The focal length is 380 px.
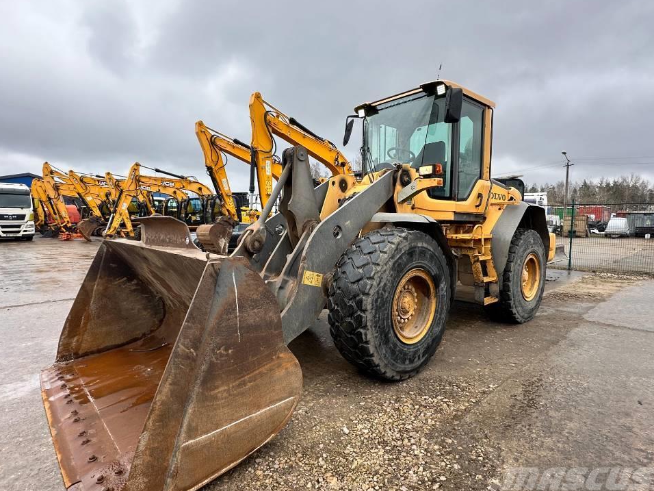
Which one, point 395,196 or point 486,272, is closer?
point 395,196

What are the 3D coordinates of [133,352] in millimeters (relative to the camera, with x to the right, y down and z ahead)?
(-1640, 902, 3182)

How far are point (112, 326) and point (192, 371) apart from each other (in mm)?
1936

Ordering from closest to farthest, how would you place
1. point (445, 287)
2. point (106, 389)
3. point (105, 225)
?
point (106, 389) < point (445, 287) < point (105, 225)

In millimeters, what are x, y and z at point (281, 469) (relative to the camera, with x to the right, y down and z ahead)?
(-242, 1194, 2015)

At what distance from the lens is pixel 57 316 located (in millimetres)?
5139

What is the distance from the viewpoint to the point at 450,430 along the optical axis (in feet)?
7.77

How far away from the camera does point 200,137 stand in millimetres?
11200

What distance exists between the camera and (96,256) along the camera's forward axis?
3316mm

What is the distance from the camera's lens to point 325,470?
2.01m

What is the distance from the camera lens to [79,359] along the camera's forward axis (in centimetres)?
304

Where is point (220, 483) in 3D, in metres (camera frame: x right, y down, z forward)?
(-0.54, 1.20, 1.91)

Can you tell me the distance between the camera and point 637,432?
93.3 inches

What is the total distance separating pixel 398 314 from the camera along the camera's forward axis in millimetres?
3006

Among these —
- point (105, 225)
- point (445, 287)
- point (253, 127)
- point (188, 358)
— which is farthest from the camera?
point (105, 225)

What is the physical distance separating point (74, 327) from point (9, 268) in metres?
9.60

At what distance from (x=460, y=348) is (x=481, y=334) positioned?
0.64m

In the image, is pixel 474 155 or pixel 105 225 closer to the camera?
pixel 474 155

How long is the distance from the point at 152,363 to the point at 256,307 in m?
1.49

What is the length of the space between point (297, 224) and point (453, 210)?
1.78m

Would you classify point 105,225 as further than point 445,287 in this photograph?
Yes

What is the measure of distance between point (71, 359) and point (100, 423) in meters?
1.15

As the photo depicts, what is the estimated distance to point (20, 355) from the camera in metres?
3.72
